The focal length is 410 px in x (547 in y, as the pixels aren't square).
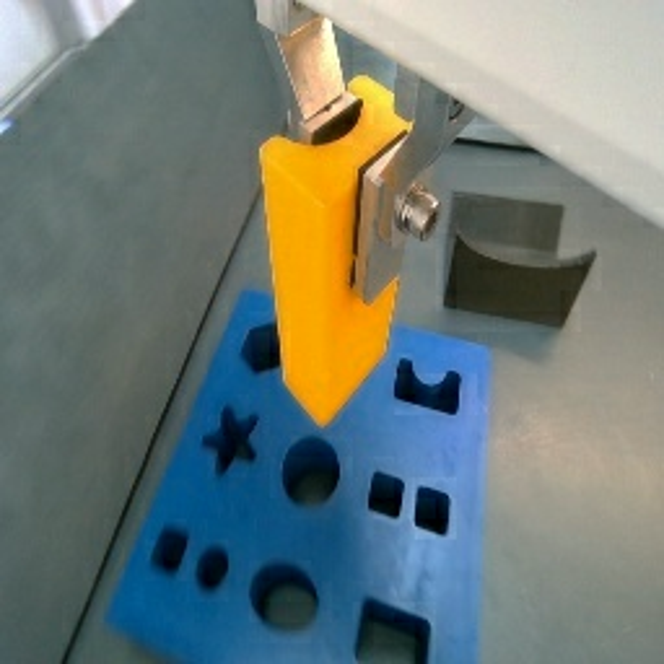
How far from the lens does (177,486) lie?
30.2 centimetres

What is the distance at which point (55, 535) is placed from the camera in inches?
11.64

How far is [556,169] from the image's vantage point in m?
0.53

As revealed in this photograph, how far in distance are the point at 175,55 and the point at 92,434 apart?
0.30m

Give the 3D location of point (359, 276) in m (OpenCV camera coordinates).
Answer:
(0.012, -0.015, 0.135)

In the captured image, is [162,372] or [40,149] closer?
[40,149]

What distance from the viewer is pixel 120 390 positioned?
0.35 m

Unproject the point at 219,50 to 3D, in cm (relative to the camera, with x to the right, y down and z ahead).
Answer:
(-12.6, -25.6, 48.3)

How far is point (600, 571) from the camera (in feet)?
0.99

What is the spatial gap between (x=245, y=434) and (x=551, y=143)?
288mm

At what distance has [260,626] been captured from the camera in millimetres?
254

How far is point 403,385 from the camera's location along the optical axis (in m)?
0.36

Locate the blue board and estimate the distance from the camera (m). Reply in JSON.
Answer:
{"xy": [247, 540], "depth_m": 0.280}

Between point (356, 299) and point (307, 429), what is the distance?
178 mm

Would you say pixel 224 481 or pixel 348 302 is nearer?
pixel 348 302

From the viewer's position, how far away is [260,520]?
28.6cm

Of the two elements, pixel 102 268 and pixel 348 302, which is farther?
pixel 102 268

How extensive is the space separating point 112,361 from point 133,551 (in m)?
0.13
